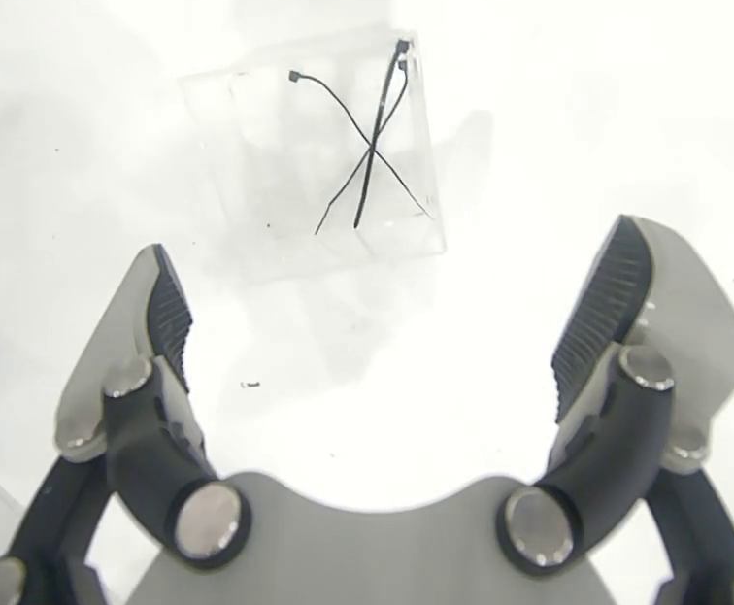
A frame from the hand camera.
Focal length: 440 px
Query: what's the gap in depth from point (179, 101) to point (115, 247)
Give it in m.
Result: 0.043 meters
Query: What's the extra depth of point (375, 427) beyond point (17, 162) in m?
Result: 0.093 meters
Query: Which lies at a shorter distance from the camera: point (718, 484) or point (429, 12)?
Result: point (429, 12)
